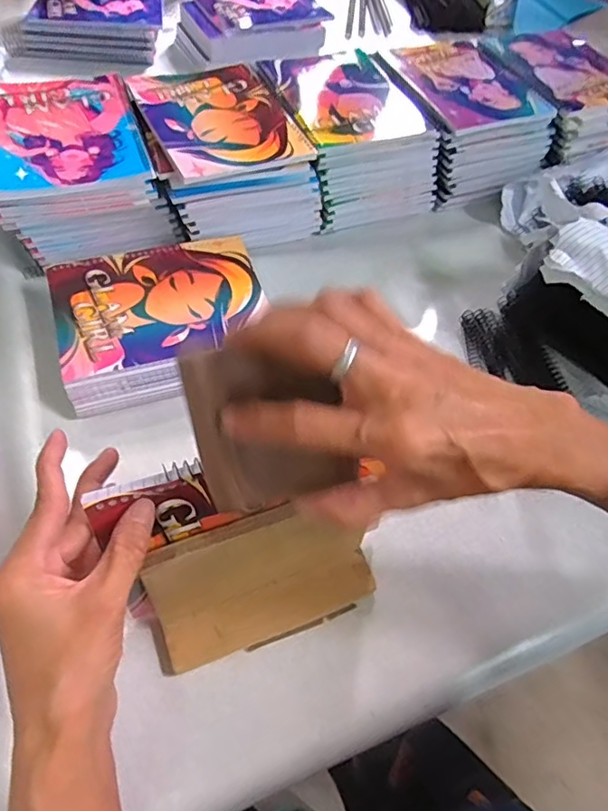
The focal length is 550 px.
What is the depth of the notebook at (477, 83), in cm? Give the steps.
Opposite edges: (377, 54), (555, 115)
Physical size ≈ 23.8 cm
Size in the image = √((555 - 377)² + (115 - 54)²) = 188 px
Distance from the camera = focal length × physical size / size in the image = 550 × 23.8 / 188 = 69.6 cm
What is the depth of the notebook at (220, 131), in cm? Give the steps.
Opposite edges: (126, 80), (315, 157)
Physical size ≈ 22.4 cm
Size in the image = √((315 - 126)² + (157 - 80)²) = 204 px
Distance from the camera = focal length × physical size / size in the image = 550 × 22.4 / 204 = 60.4 cm
